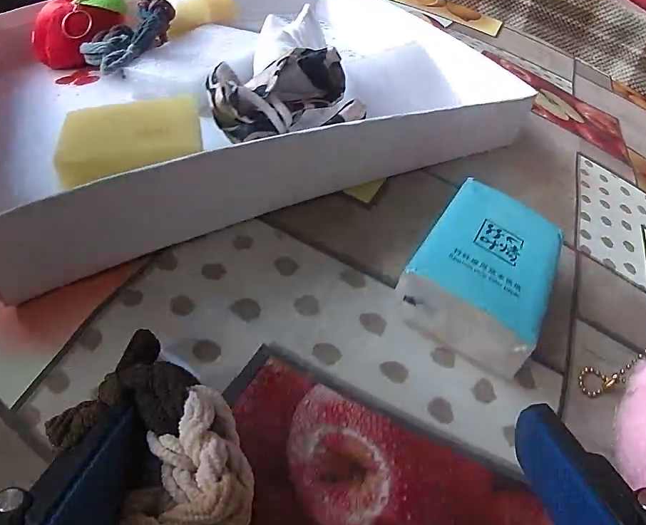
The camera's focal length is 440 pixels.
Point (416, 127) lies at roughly 0.188 m from the camera.
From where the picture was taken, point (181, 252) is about 0.161 m away.
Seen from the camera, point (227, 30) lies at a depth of 0.257 m.
